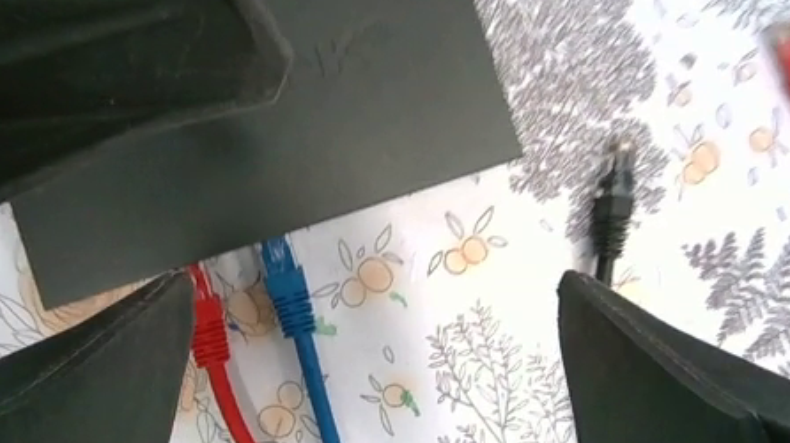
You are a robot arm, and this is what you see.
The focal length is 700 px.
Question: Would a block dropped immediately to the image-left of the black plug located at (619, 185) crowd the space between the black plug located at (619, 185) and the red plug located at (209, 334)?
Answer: Yes.

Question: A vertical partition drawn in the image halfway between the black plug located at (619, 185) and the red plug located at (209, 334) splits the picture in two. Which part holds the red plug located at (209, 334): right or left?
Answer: Left.

